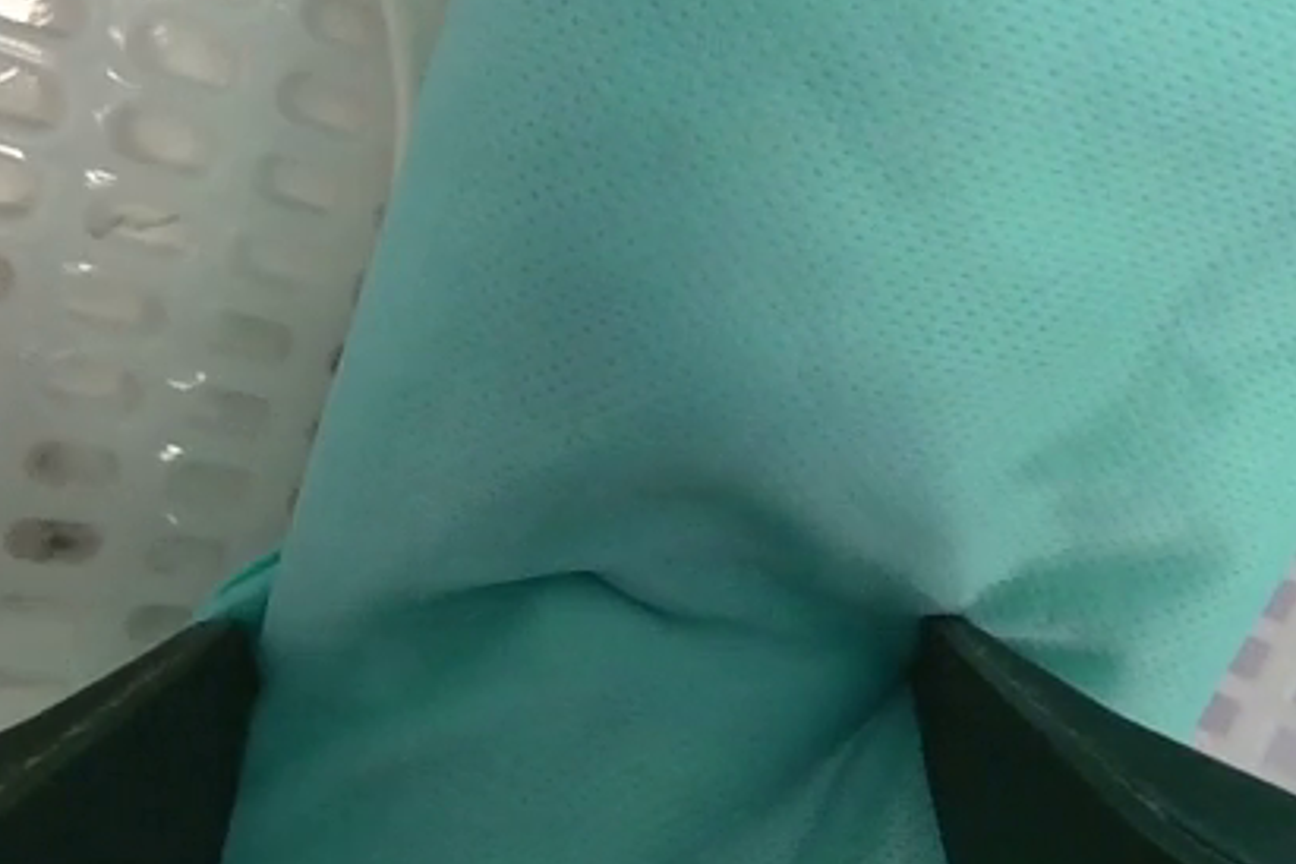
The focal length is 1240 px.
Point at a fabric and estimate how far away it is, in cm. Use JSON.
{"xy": [941, 118], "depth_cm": 11.3}
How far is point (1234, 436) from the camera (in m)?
0.134
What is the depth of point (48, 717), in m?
0.111
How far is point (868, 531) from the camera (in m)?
0.130
